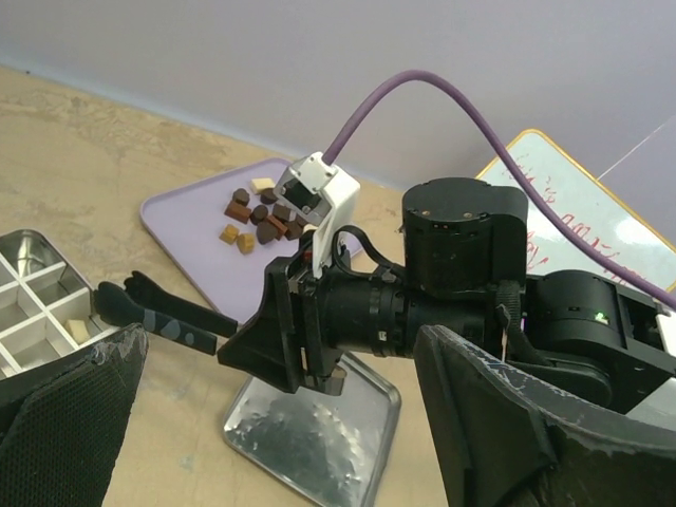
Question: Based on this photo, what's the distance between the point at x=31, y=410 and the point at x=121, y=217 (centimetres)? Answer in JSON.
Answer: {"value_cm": 52.7}

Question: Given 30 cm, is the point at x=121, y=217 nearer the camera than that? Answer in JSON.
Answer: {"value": false}

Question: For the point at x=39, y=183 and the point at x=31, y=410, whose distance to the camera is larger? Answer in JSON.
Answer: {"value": "point at x=39, y=183"}

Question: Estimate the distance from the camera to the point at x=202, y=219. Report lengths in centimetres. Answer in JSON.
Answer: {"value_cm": 61.8}

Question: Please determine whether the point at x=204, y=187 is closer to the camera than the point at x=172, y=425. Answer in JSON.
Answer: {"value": false}

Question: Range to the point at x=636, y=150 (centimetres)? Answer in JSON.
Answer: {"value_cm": 94.3}

